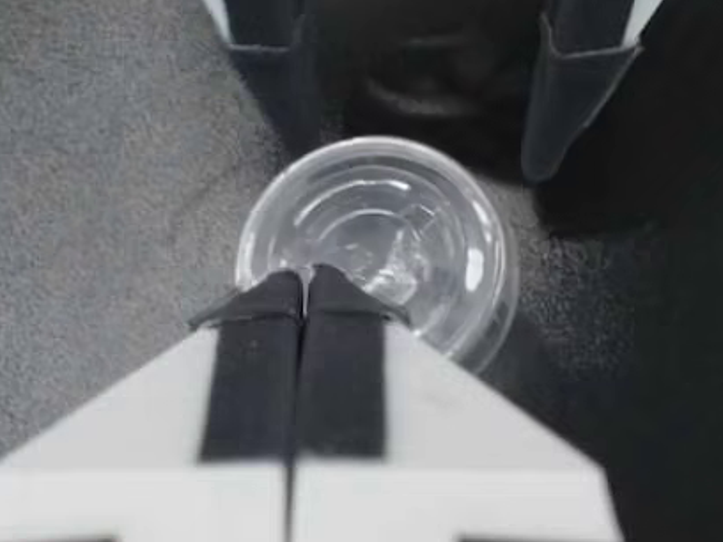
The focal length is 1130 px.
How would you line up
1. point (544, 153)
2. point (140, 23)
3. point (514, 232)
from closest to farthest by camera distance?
1. point (544, 153)
2. point (514, 232)
3. point (140, 23)

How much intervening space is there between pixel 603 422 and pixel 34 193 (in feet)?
0.40

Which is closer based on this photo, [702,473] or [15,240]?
[702,473]

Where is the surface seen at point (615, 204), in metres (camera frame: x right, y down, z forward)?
(0.045, -0.012, 0.203)

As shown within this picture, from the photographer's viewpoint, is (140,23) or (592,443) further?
(140,23)

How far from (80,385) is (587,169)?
0.10m

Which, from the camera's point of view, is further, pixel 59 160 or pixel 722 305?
pixel 59 160

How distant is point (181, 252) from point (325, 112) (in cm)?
3.9

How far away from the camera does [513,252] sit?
204mm

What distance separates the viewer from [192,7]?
0.772 feet

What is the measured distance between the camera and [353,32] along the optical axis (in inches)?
8.89

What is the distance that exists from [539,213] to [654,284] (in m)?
0.02

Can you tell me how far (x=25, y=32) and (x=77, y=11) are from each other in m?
0.01

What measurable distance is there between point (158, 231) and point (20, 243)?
0.03m

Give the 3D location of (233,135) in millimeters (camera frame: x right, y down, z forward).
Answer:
(-25, -27, 223)

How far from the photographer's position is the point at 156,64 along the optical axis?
232 millimetres

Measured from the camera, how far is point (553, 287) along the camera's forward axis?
0.20 meters

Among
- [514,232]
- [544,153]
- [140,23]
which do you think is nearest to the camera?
[544,153]

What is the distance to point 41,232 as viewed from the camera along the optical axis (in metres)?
0.22

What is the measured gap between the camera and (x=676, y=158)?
0.668ft

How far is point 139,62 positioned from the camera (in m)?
0.23

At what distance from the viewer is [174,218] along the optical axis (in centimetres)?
21.9

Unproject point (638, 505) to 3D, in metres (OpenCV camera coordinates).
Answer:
(0.045, 0.038, 0.184)
